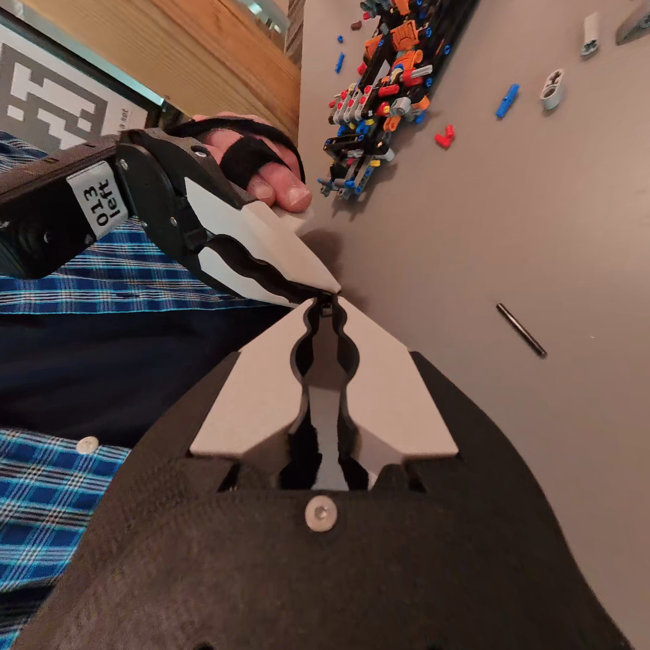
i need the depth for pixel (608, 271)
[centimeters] Estimated at 11.6 centimeters.
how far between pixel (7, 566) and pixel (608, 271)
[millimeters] I'd say 350 millimeters.
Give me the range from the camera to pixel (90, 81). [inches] Depth: 22.1 inches.
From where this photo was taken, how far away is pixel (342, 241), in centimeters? About 26.1 centimeters from the camera.
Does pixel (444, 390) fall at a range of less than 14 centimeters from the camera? Yes
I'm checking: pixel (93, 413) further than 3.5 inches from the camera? Yes
